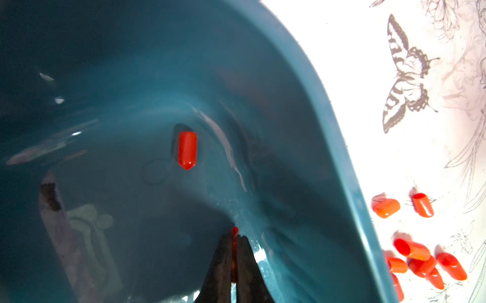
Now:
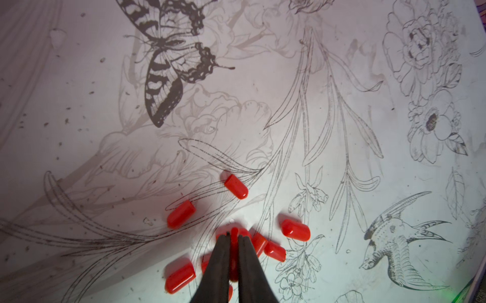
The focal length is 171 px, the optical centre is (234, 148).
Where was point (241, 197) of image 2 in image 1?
[424, 215]
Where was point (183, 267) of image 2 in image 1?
hidden
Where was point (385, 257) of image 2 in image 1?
out of view
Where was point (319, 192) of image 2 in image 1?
[467, 242]
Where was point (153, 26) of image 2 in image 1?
[401, 62]
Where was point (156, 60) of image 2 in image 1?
[396, 86]
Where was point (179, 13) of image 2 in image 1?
[417, 59]
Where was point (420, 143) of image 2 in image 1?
out of view
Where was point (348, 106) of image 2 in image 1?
out of view
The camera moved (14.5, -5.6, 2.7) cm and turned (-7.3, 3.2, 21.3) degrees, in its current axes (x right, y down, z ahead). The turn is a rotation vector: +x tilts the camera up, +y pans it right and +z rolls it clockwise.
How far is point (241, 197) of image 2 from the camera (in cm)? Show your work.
Match in image 1: (424, 215)
Lens distortion: small
With the camera's turn undone = (424, 215) rotated by (7.3, -3.2, -21.3) degrees = (408, 123)
Shift in x = 408 - 241 = 167 px
Pixels from centre = 408 - 234 = 174 px
Depth = (focal length * move right - pixels from centre * move ahead) / shift = (171 * 14.5 - 174 * 2.7) / 167 = (2479.5 - 469.8) / 167 = 2009.7 / 167 = 12.0 cm
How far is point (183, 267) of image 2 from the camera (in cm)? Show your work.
Match in image 1: hidden, so can't triangulate
Depth ~ 11.1 cm
